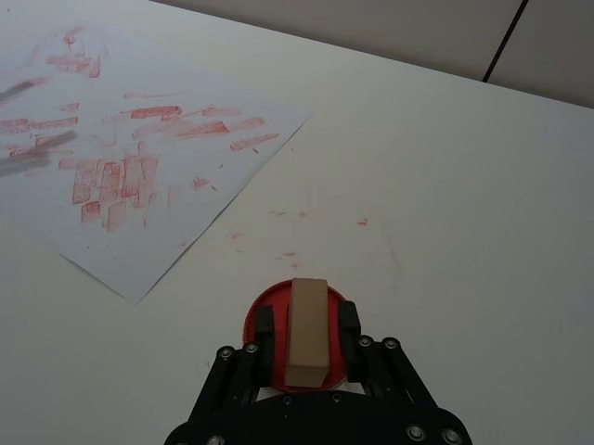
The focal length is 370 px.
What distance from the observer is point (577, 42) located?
0.350 meters

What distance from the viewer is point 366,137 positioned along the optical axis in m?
0.323

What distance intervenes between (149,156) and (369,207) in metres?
0.182

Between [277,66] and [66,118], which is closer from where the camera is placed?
[66,118]

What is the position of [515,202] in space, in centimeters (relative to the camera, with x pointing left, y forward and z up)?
(-17.5, 29.2, 1.6)

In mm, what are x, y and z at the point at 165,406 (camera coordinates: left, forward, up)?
(73, 199, -101)

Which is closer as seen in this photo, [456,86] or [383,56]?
[456,86]

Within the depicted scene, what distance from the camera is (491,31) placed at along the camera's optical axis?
36.5 cm

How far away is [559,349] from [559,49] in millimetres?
300

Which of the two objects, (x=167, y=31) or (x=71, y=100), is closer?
(x=71, y=100)

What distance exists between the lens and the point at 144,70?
355 millimetres

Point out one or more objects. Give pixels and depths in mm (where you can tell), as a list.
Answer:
- paper (129,157): 296 mm
- stamp (305,345)

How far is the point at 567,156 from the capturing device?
32.3 cm

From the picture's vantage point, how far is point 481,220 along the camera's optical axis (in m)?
0.281

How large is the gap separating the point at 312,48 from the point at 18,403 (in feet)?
1.266

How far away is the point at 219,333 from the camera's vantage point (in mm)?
222

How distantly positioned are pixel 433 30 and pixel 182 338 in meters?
0.381

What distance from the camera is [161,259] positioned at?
24.9cm
